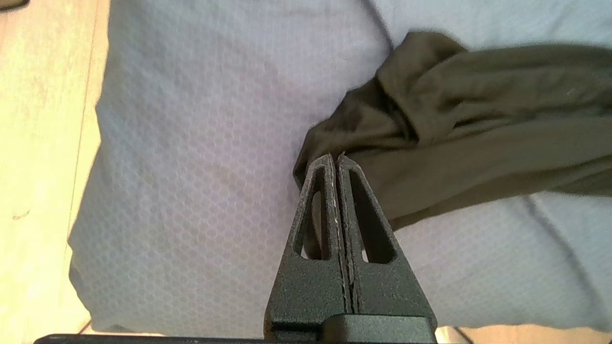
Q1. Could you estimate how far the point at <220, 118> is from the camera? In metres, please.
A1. 0.243 metres.

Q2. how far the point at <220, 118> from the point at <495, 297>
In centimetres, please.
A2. 29.1 centimetres.

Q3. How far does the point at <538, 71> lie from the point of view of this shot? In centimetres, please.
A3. 26.5 centimetres.

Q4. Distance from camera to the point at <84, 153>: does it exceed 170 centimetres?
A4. Nope.

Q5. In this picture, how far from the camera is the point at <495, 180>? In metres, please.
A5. 0.233 metres.

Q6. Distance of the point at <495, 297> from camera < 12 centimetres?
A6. Nope.

